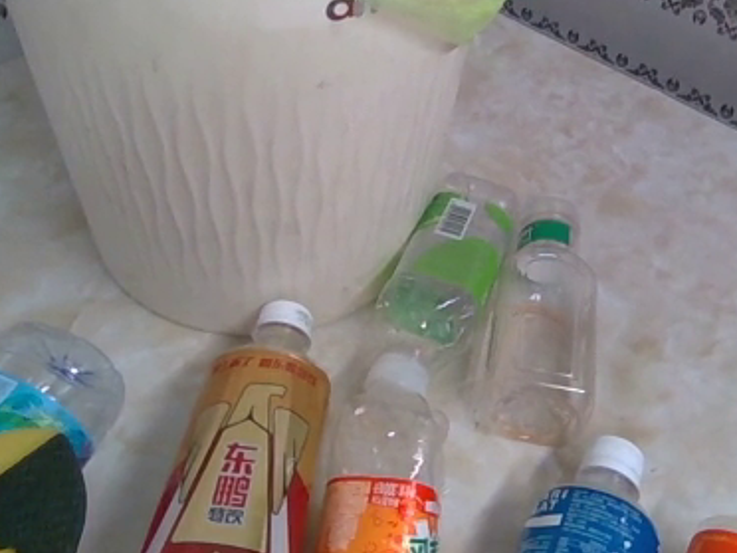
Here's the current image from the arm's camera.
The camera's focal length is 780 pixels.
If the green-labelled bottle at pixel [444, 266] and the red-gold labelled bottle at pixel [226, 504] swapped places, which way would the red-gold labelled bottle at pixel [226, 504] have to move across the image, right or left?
right
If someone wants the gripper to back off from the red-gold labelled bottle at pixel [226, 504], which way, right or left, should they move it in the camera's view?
right
